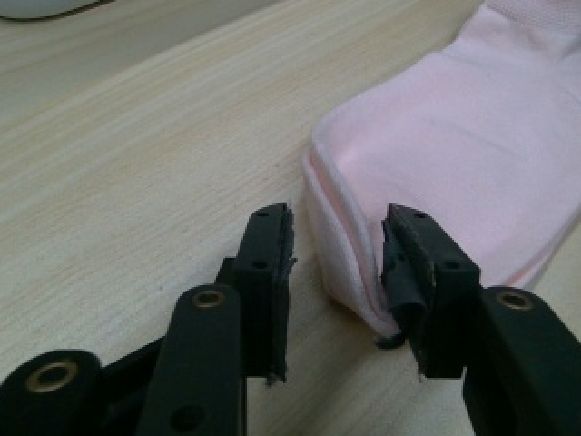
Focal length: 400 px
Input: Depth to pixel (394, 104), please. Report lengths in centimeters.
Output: 14.3
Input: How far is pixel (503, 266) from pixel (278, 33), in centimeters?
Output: 13.4
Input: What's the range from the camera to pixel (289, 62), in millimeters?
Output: 166
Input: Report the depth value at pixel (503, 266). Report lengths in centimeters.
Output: 10.5
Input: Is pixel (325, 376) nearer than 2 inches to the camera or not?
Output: No
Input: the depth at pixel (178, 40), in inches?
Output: 6.6
